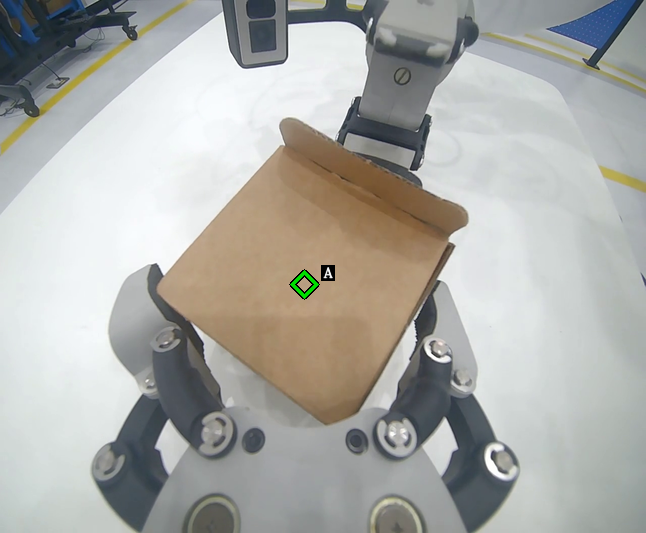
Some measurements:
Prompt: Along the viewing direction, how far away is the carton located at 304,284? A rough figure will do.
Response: 92mm.

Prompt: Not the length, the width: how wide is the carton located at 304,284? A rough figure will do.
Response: 90mm.

